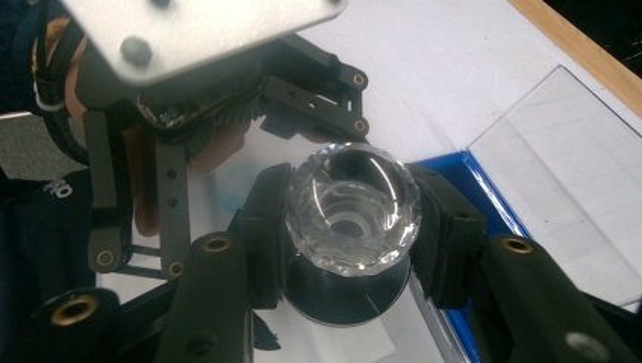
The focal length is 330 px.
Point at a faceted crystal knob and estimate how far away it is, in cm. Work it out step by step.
Pixel: (353, 218)
Edges: (288, 210), (420, 210)
Apparent size = 420 - 288 = 132 px
Real size ≈ 3.5 cm
Distance from the camera = focal length · real size / apparent size = 330 · 3.5 / 132 = 8.8 cm
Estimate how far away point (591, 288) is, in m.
0.227
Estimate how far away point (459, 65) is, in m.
0.352
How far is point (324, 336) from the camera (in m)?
0.193
